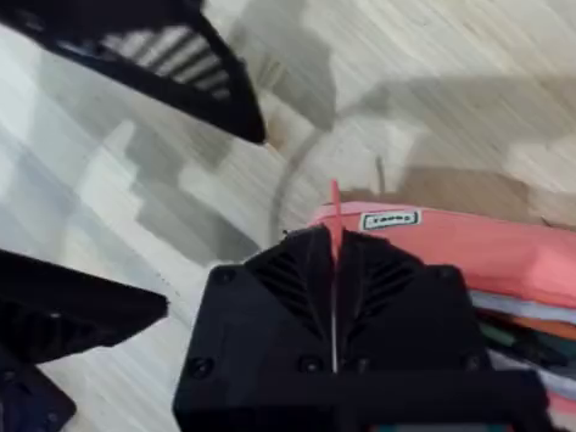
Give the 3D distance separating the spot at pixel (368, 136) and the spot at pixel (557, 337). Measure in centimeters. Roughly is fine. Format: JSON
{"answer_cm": 17}

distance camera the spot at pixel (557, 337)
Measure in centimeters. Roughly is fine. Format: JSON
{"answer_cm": 25}

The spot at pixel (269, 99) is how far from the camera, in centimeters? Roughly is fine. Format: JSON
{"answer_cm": 31}

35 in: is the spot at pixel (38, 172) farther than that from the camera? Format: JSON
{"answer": false}

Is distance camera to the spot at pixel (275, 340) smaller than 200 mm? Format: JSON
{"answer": true}

